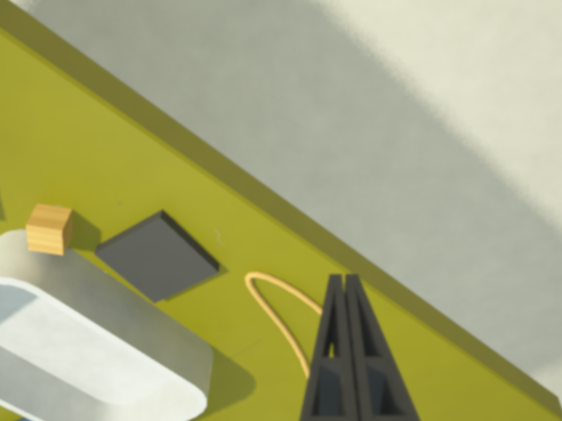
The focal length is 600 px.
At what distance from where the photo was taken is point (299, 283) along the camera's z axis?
41.2 centimetres

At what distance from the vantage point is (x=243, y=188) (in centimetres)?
37.3

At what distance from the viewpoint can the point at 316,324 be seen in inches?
17.31

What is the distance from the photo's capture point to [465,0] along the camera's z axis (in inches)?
41.66

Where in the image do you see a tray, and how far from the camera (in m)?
(63, 353), 0.466 m

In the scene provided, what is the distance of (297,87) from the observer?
1178 mm

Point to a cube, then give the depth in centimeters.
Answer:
(49, 229), 35.9 centimeters

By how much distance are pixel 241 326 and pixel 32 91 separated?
216mm

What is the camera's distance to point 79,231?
0.387 m

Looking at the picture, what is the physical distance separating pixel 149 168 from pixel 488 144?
1.031 meters

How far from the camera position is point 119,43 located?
1.135 m

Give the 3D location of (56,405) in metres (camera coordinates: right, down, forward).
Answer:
(-0.176, 0.153, 0.474)

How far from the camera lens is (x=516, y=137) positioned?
1.232m

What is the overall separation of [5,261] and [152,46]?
33.16 inches

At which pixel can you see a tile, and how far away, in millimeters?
[158, 257], 389 millimeters

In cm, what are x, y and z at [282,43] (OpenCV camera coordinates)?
(0.3, -30.6, 112.3)
